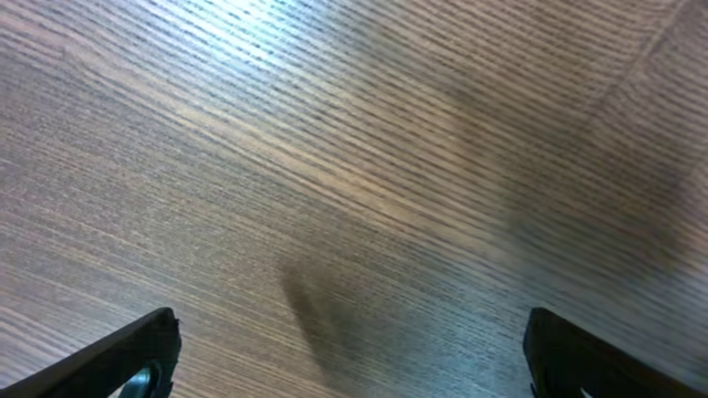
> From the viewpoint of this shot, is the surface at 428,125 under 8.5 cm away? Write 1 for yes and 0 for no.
0
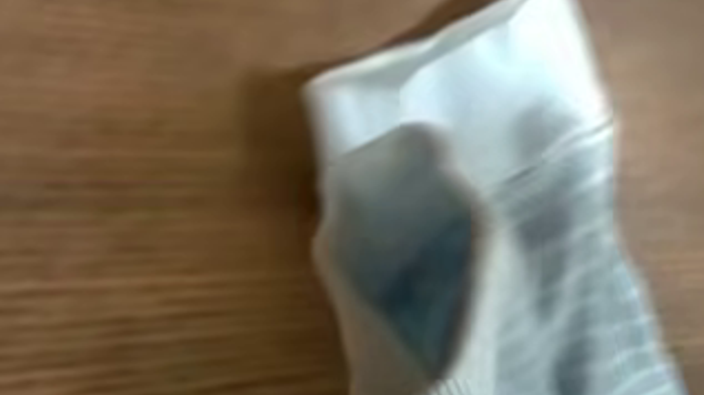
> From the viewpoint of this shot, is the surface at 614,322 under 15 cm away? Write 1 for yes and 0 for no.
0
